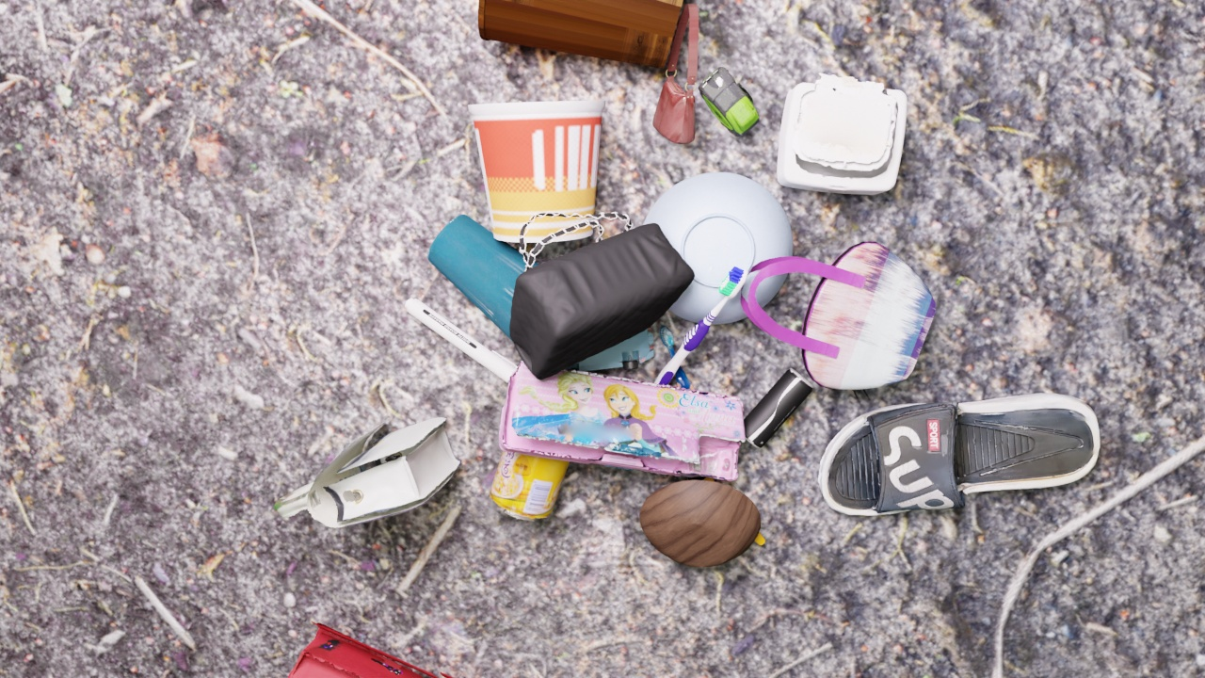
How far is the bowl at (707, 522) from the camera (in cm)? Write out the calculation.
Opposite edges: (639, 522), (760, 522)
Actual size ≈ 11.7 cm
Size in pixels = 760 - 639 = 121 px
Focal length ≈ 860 px
Distance = focal length · actual size / size in pixels = 860 · 11.7 / 121 = 83.2 cm
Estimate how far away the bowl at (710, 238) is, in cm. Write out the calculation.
Opposite edges: (670, 311), (790, 225)
Actual size ≈ 13.9 cm
Size in pixels = √((790 - 670)² + (311 - 225)²) = 148 px
Distance = focal length · actual size / size in pixels = 860 · 13.9 / 148 = 80.8 cm
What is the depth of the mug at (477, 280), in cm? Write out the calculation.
Opposite edges: (430, 245), (510, 321)
Actual size ≈ 10.7 cm
Size in pixels = √((510 - 430)² + (321 - 245)²) = 110 px
Distance = focal length · actual size / size in pixels = 860 · 10.7 / 110 = 83.7 cm
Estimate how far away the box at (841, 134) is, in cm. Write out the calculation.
Opposite edges: (779, 134), (905, 134)
Actual size ≈ 11.3 cm
Size in pixels = 905 - 779 = 126 px
Distance = focal length · actual size / size in pixels = 860 · 11.3 / 126 = 77.1 cm
